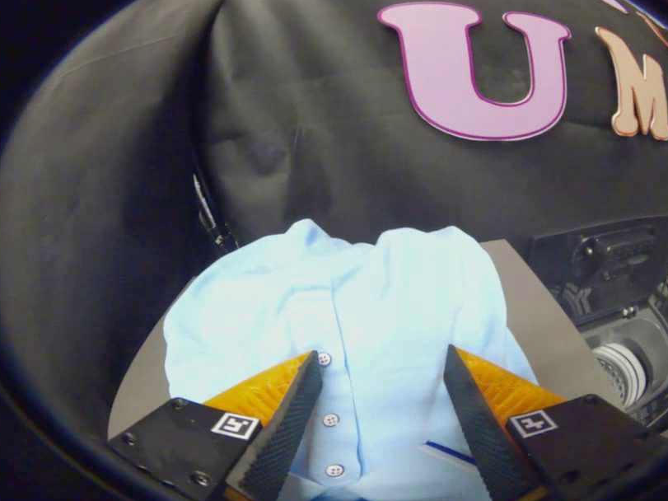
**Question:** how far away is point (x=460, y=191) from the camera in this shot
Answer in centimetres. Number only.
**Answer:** 43.1

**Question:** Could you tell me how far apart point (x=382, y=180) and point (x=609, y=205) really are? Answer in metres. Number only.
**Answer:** 0.544

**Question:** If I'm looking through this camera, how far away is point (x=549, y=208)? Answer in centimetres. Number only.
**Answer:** 41.0

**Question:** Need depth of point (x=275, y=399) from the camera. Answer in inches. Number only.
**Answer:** 3.7

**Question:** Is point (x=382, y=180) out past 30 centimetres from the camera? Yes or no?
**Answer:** yes

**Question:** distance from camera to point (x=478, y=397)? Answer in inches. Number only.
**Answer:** 3.0

